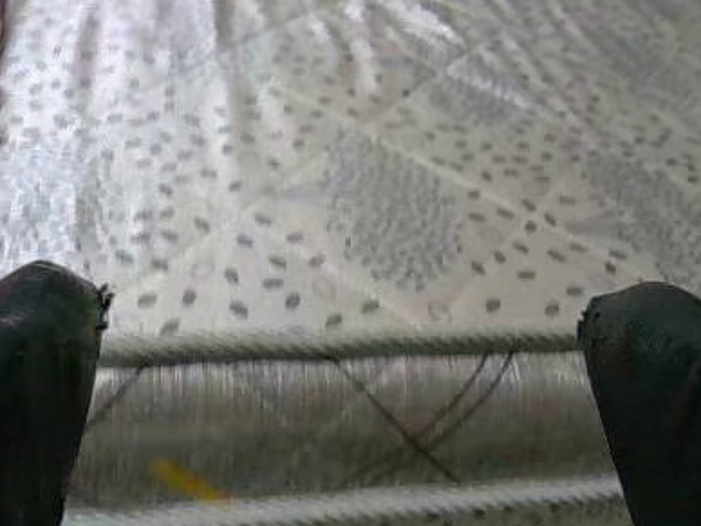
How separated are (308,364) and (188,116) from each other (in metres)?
0.16

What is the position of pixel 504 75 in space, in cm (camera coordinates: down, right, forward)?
(-12.2, 9.9, 48.7)

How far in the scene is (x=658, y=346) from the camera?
8.5 centimetres

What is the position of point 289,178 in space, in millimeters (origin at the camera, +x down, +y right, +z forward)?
(-41, -30, 360)

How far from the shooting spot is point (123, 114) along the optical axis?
0.37m

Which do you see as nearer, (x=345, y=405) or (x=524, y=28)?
(x=345, y=405)

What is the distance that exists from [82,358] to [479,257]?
0.907ft

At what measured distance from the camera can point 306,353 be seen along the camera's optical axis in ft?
0.94

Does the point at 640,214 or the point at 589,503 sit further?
the point at 640,214

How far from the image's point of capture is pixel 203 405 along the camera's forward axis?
27.2 cm

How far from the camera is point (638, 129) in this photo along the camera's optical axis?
0.47 metres

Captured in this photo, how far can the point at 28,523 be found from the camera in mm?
73

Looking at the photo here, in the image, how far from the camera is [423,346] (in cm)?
30.1

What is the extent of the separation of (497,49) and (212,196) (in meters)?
0.27

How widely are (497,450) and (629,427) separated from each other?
0.23 metres

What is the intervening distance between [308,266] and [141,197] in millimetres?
82

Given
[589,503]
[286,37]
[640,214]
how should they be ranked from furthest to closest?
[286,37] > [640,214] > [589,503]

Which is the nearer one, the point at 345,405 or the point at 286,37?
the point at 345,405

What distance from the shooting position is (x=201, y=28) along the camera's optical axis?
44.9 cm

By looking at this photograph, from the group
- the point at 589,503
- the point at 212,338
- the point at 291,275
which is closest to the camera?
the point at 212,338

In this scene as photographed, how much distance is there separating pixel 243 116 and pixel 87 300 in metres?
0.31

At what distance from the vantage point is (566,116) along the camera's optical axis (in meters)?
0.46

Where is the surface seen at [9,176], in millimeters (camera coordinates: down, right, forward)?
(-39, -152, 317)
